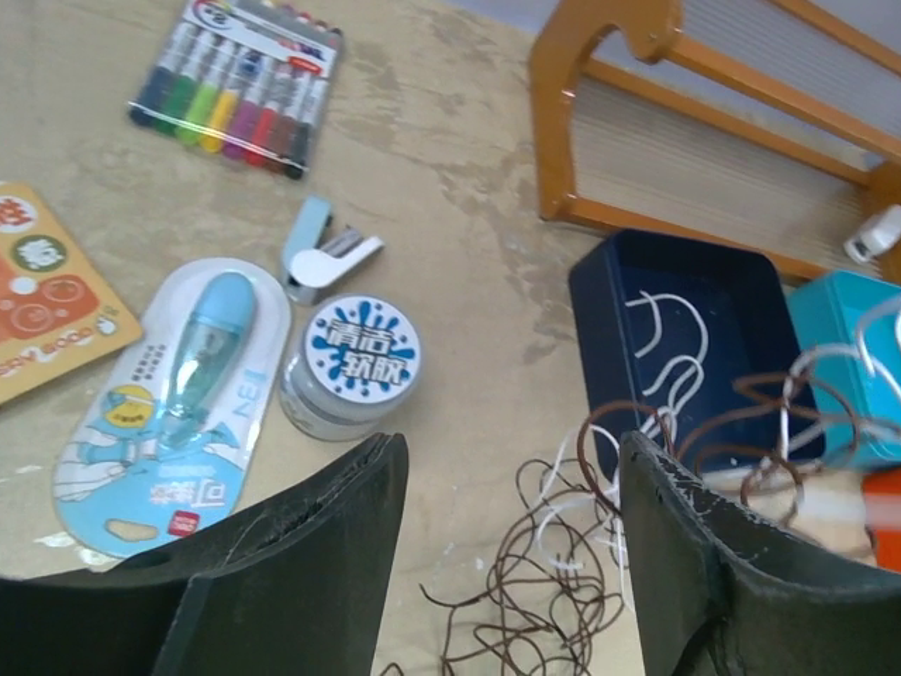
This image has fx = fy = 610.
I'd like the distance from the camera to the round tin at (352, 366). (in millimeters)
302 millimeters.
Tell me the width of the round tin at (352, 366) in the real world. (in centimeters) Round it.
6 centimeters.
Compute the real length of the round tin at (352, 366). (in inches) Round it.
3 inches.
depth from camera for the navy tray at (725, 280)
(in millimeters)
568 millimeters.
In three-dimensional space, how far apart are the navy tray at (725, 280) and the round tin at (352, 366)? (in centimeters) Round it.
38 centimeters.
